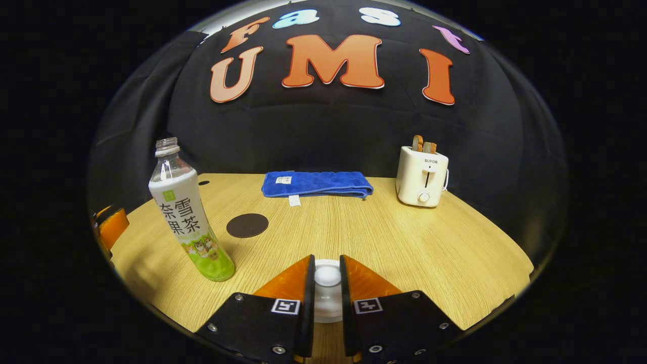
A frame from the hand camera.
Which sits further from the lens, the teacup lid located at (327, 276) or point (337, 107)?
point (337, 107)
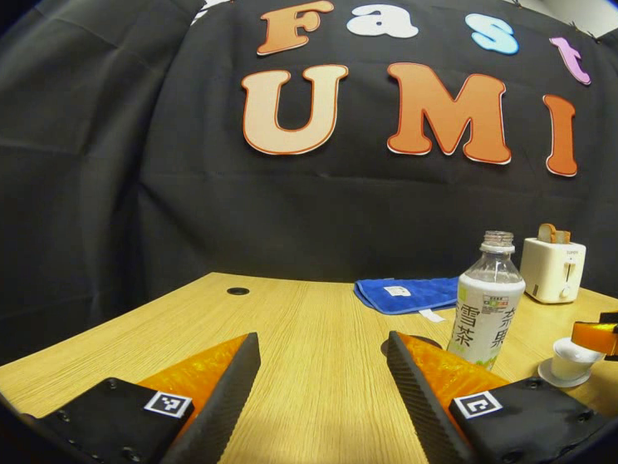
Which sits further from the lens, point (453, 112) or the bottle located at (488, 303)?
point (453, 112)
